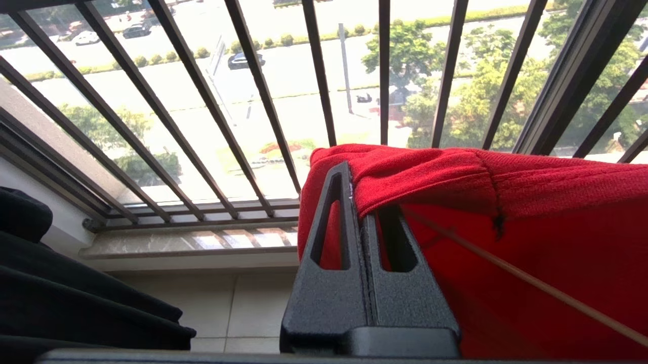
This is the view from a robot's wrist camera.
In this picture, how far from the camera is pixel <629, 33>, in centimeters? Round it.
63
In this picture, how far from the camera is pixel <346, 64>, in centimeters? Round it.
72
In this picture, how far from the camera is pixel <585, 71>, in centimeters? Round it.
68
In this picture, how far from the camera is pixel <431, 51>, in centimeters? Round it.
68
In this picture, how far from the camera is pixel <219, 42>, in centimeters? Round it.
69
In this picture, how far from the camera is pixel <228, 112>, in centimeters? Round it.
84
